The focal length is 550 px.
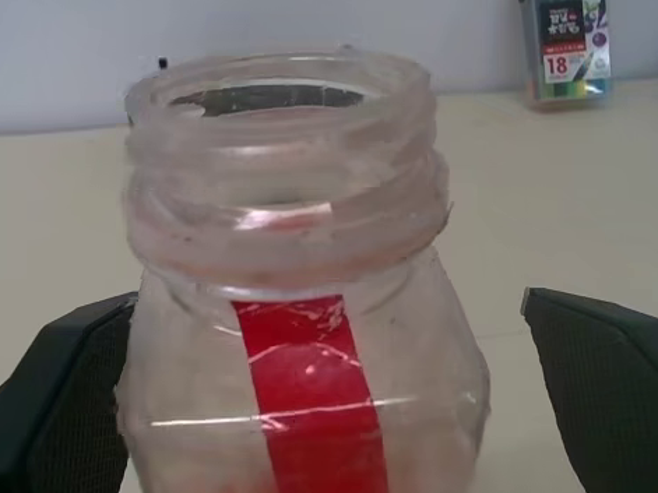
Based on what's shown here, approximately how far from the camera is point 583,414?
85 millimetres

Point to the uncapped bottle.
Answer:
(303, 381)

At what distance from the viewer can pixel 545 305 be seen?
97mm

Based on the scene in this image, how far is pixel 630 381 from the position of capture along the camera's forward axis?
0.073 m

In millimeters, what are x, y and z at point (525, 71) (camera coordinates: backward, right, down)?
(-559, 193, -172)

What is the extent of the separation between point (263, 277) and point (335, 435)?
0.080 ft

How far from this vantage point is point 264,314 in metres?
0.077

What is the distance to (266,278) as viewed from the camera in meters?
0.077

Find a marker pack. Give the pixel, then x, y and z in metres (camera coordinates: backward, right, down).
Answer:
(563,14), at (-0.527, 0.217, -0.215)

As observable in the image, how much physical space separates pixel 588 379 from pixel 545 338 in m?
0.014

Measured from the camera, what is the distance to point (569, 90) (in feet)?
1.747

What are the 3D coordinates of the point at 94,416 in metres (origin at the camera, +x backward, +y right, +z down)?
(-0.070, -0.031, 0.023)

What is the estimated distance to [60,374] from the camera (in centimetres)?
6.5

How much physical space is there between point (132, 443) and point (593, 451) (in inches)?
2.63

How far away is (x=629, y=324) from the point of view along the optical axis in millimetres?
78
